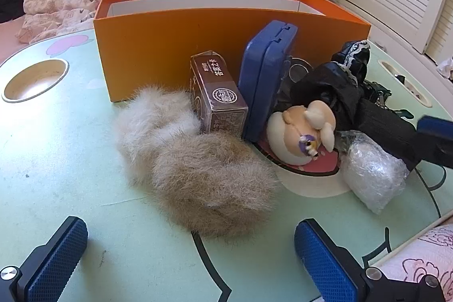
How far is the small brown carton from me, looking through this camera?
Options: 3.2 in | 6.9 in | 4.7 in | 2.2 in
4.7 in

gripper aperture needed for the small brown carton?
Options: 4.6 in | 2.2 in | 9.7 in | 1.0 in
1.0 in

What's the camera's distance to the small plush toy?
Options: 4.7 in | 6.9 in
4.7 in

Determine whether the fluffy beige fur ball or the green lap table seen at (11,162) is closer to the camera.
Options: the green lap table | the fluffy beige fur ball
the fluffy beige fur ball

